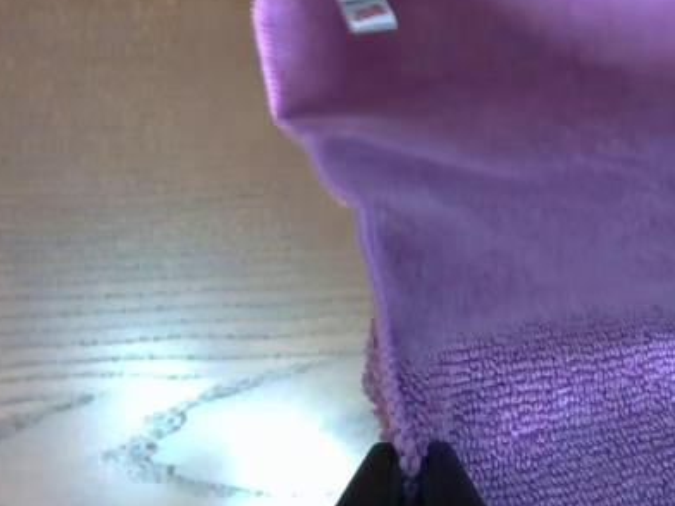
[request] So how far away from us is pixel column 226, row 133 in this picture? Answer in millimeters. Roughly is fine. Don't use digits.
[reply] Two hundred fifty-seven millimetres
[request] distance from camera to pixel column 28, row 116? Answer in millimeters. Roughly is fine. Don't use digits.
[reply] Two hundred forty-nine millimetres
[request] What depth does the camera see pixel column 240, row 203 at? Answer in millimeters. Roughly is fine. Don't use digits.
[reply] Two hundred sixty-two millimetres
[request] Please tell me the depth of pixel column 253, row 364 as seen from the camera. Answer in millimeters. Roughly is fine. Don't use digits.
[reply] Two hundred seventy-four millimetres
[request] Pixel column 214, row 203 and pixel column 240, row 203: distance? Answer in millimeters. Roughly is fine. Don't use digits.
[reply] Eleven millimetres
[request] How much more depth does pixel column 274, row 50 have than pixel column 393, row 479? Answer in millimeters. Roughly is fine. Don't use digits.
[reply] One hundred sixty-six millimetres
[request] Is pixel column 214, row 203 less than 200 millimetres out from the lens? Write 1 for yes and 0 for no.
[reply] 0
